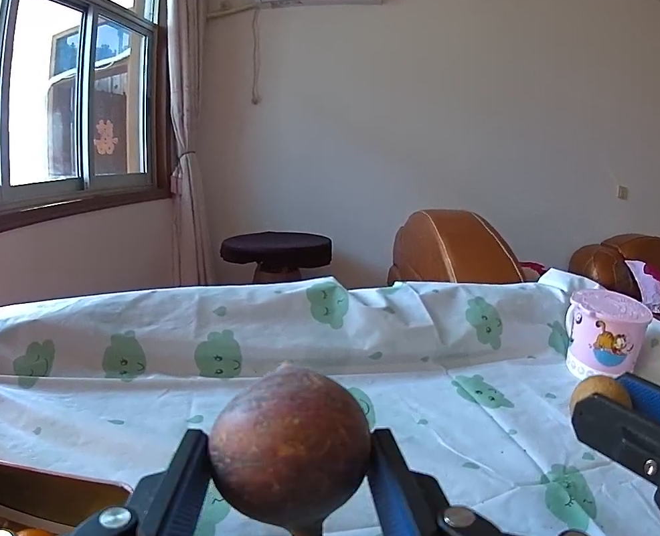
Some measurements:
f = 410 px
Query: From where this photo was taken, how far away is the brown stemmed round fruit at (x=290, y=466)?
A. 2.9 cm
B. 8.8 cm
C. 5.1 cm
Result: B
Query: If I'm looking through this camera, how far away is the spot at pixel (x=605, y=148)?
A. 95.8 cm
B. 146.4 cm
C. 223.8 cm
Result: C
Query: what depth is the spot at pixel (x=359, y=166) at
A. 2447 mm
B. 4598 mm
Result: A
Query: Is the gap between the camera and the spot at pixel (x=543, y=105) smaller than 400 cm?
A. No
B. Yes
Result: B
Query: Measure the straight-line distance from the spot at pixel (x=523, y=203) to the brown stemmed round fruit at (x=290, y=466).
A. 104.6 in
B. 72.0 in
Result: A
